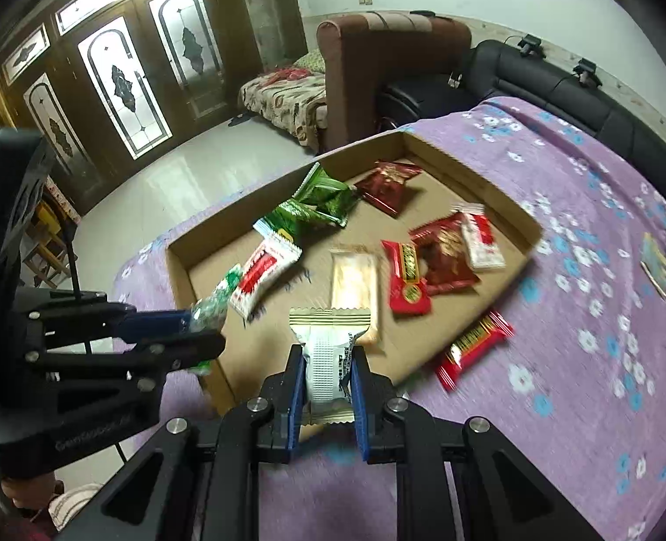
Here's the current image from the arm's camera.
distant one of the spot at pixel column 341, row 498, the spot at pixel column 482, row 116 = spot at pixel column 482, row 116
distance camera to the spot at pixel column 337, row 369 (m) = 0.102
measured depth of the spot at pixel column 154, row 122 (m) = 2.014
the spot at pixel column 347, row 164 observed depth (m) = 0.286
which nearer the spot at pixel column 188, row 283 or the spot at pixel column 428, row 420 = spot at pixel column 428, row 420
